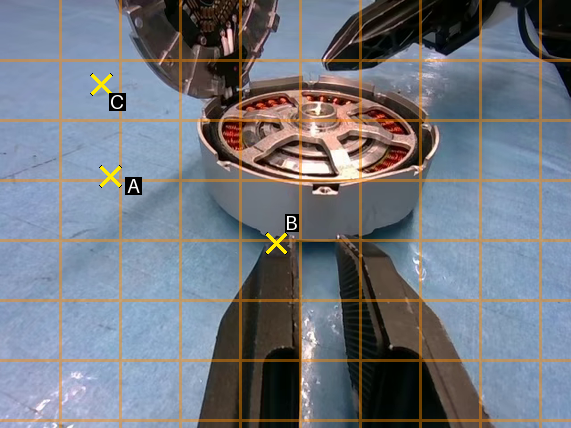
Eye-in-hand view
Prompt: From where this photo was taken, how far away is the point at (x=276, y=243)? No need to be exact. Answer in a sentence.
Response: The estimated depth of the point at (x=276, y=243) from the camera is 0.09 m.

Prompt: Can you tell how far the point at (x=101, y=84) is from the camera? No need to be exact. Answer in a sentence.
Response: The point at (x=101, y=84) appears at a camera distance of 0.23 m.

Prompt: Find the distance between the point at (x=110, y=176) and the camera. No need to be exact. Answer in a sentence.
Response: The depth of the point at (x=110, y=176) is 0.16 m.

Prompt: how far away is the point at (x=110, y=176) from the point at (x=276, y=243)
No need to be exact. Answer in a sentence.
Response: From the point at (x=276, y=243) to the point at (x=110, y=176) it is 0.11 m.

